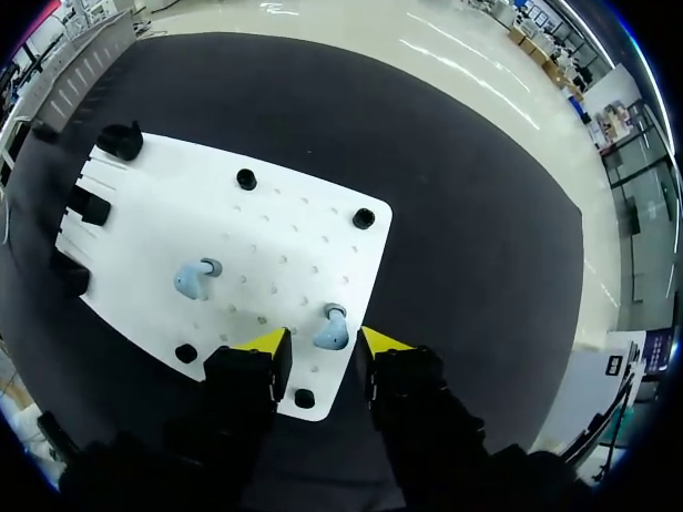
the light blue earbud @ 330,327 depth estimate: 4.5in.
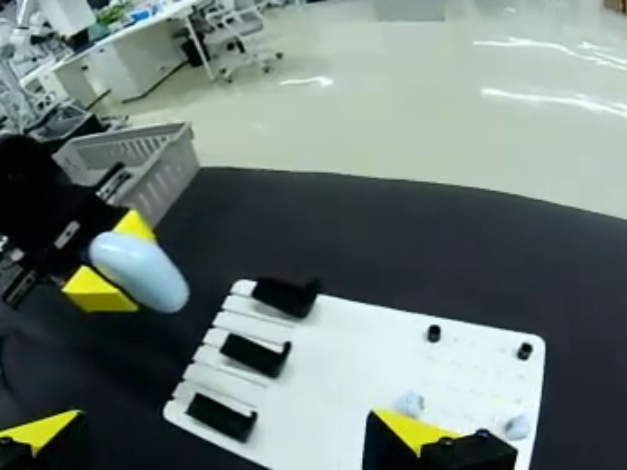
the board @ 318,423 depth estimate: 10.4in.
